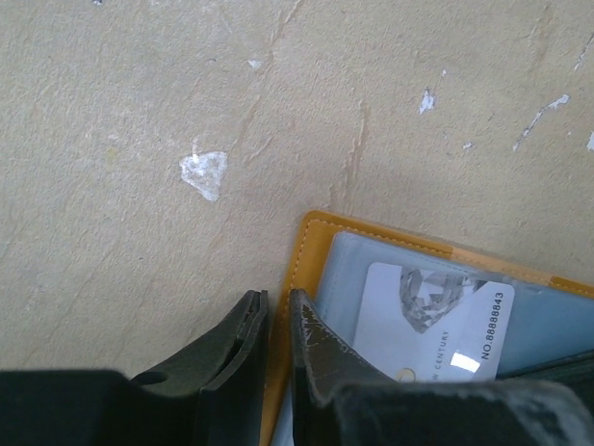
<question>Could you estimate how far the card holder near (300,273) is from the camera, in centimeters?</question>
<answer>15.2 cm</answer>
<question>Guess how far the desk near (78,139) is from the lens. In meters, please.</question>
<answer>0.140 m</answer>
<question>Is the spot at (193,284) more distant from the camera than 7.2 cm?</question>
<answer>Yep</answer>
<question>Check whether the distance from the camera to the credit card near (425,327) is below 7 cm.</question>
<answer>Nope</answer>
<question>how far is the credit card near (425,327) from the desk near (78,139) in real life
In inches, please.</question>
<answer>5.5 in</answer>
